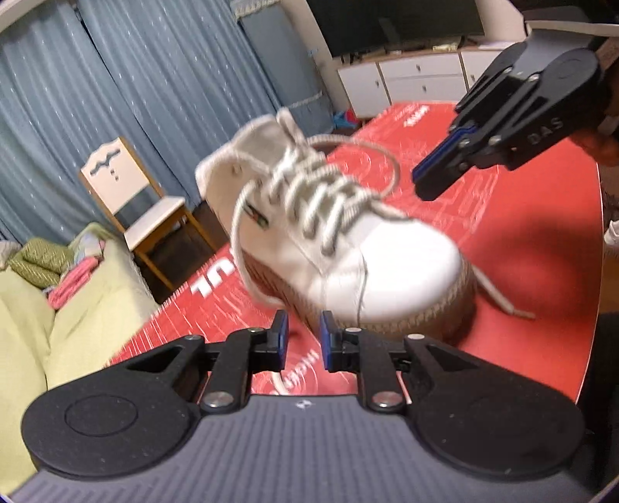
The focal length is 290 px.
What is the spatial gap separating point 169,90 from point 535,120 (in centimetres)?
252.6

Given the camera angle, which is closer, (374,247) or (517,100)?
(517,100)

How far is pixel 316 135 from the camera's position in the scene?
8.449 ft

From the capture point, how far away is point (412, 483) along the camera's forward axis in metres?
0.033

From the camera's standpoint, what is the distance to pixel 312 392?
18.6 centimetres

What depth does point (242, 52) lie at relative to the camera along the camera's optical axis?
2177 mm

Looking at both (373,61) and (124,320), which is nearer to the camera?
(124,320)

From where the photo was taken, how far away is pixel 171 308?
323mm

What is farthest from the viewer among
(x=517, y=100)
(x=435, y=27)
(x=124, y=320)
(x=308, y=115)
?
(x=308, y=115)

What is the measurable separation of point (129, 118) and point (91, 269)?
1.221 meters

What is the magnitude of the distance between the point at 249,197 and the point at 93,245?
72.58 inches

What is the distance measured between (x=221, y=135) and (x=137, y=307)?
6.207ft

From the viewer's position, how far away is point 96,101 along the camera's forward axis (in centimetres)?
156.4

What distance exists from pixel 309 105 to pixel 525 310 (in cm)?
259.7

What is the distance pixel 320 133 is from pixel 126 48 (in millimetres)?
1938

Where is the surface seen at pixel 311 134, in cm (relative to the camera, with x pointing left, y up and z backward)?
(-6.9, 105.7, -258.0)

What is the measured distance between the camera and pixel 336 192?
19.5 cm

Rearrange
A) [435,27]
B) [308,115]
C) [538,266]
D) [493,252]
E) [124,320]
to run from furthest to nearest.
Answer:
[308,115] > [435,27] > [124,320] > [493,252] > [538,266]

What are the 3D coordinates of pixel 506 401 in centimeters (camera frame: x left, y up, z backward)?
(-4.7, -3.6, -4.7)

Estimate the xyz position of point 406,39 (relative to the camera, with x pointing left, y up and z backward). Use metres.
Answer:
(-0.696, 1.411, -1.504)

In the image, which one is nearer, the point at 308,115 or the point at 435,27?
the point at 435,27

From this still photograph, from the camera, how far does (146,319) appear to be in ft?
2.916

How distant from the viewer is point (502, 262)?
0.640 feet
